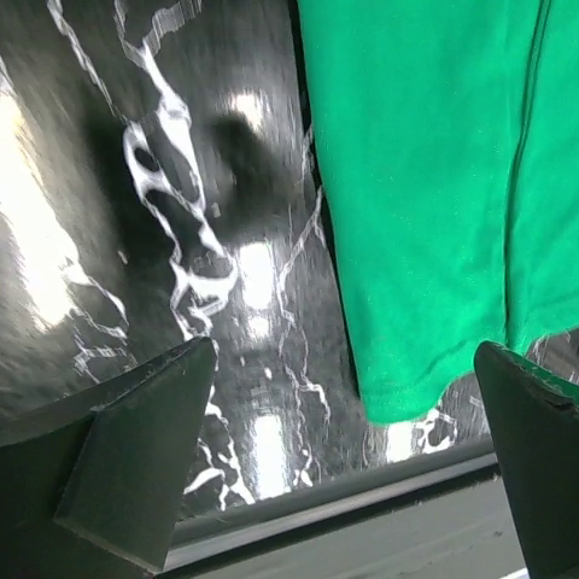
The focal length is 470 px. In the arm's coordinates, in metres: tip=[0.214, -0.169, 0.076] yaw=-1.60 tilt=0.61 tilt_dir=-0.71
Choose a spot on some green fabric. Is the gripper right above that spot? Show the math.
Green fabric: at (506, 139)
Spot straight below the gripper: (281, 277)
Error right in the image ≈ 0.108 m
Error up in the image ≈ 0.057 m
Image right, in the arm's axes = (cos(yaw), sin(yaw)) = (cos(-1.60), sin(-1.60)) = (-0.029, -1.000)
Image up, in the arm's axes = (-sin(yaw), cos(yaw)) = (1.000, -0.029)
Move = error right × image right + error up × image up = 0.108 × (-0.029, -1.000) + 0.057 × (1.000, -0.029) = (0.054, -0.110) m
Goal = tip + move = (0.214, -0.169) + (0.054, -0.110) = (0.268, -0.279) m
Length of the move = √(0.054² + (-0.110)²) = 0.123 m
Lined up (within 0.02 m)? 0.123 ≥ 0.02, so no
